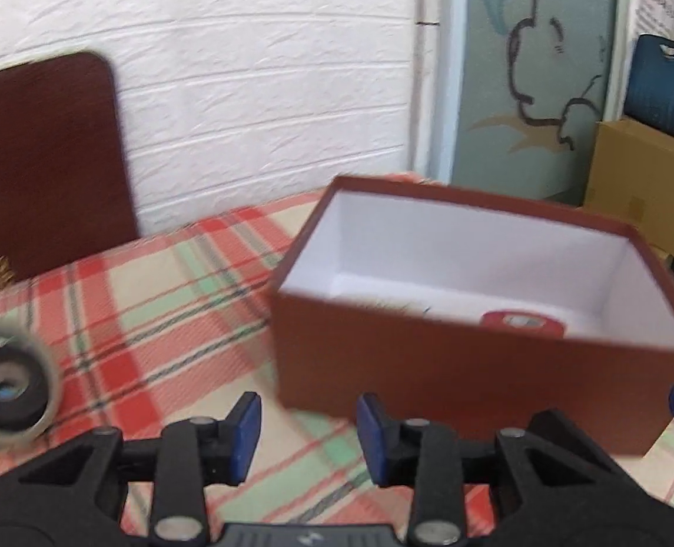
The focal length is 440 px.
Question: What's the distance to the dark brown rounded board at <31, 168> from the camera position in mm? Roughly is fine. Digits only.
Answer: 361

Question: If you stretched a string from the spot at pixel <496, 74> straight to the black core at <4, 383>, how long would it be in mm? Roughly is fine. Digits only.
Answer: 897

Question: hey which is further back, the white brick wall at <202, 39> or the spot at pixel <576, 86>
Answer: spot at pixel <576, 86>

